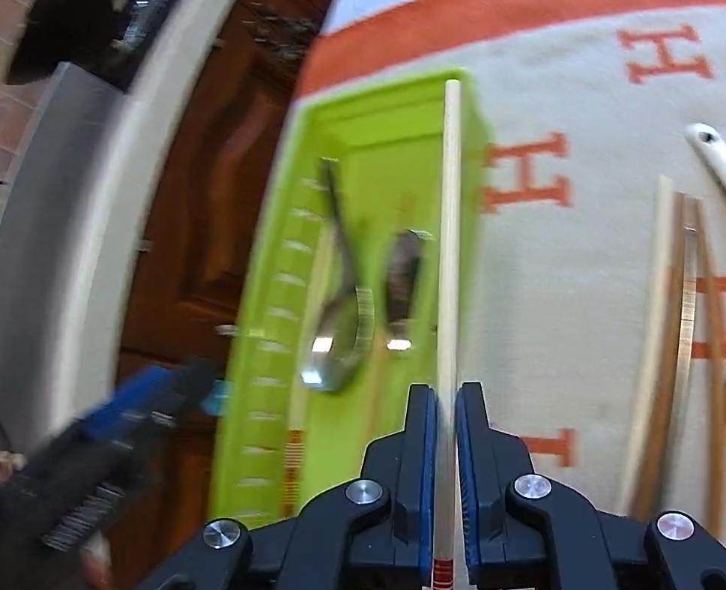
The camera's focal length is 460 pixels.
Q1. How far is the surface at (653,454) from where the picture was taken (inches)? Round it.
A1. Roughly 6 in

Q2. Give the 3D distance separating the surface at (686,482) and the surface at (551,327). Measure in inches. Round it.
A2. Roughly 4 in

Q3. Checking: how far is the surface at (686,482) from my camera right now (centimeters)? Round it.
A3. Roughly 14 cm

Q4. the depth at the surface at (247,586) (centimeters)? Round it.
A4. Roughly 7 cm

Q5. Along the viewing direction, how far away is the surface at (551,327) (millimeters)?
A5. Roughly 196 mm

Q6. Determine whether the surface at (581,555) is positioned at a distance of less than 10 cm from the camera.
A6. Yes

